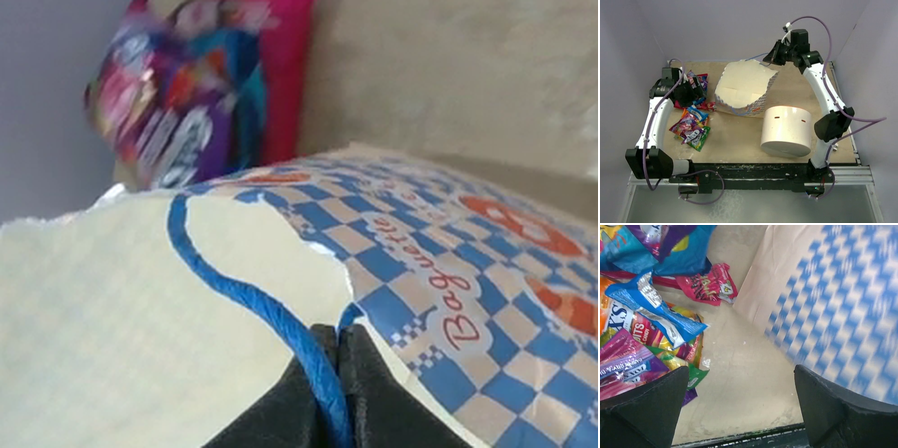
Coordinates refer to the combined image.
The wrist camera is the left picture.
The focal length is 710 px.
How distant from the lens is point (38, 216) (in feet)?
2.554

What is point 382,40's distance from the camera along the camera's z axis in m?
0.550

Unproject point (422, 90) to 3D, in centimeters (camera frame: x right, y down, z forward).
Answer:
(9.1, -9.7, 52.0)

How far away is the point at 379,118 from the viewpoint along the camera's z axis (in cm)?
54.6

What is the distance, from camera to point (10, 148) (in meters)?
0.743

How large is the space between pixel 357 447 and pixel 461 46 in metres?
0.456

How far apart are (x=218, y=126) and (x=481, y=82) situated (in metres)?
0.189

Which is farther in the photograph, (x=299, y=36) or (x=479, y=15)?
(x=299, y=36)

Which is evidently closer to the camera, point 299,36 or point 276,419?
point 276,419

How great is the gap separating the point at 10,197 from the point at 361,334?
69.5 centimetres

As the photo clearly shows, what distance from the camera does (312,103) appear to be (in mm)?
595

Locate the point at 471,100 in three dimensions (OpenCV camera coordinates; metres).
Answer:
(0.120, -0.086, 0.492)

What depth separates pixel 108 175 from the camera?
0.823 meters

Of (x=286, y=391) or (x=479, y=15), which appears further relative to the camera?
(x=479, y=15)

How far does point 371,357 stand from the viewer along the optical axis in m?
0.120

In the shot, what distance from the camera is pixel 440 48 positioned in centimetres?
51.3

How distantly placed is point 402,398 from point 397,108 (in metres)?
0.454

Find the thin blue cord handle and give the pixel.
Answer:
[231, 286]
